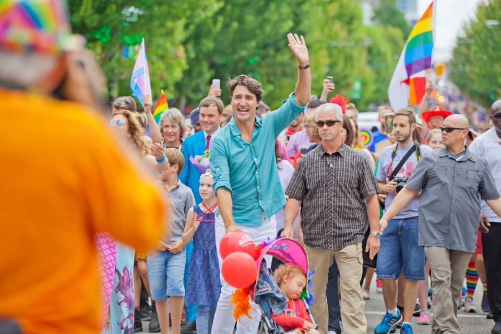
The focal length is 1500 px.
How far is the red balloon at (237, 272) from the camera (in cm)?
1012.5
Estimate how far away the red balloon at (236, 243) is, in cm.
1046.9
